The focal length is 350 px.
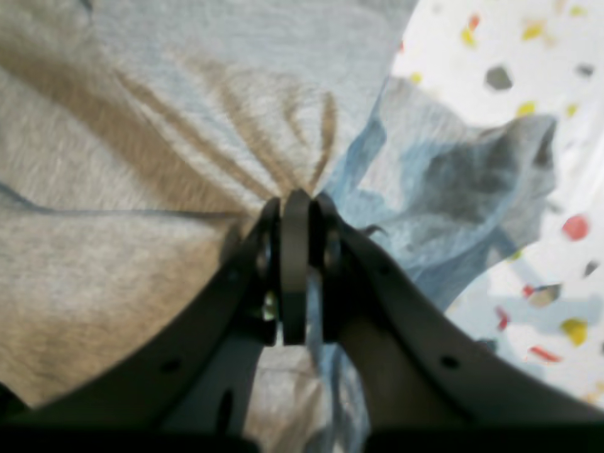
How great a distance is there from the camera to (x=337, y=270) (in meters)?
0.088

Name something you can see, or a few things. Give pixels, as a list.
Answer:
- T-shirt [92,189]

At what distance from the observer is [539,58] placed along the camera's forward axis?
184 mm

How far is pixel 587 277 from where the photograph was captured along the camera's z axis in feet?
0.570

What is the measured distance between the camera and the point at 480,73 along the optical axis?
18.6cm

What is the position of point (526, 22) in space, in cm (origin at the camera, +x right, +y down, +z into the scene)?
(12.2, -11.1, 18.5)

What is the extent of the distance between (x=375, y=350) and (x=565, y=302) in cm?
15.7

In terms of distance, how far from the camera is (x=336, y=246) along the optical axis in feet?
0.297

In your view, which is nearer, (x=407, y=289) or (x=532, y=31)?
(x=407, y=289)

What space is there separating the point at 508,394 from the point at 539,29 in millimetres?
212

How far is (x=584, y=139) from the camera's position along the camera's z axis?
0.179 metres

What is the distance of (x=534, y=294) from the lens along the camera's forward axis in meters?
0.175

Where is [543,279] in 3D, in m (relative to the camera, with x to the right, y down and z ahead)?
(0.124, 0.027, 0.175)

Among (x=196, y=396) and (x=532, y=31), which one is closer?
(x=196, y=396)

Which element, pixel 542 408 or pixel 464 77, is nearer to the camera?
pixel 542 408

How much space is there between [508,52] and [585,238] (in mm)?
107

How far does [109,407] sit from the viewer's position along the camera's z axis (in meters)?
0.048
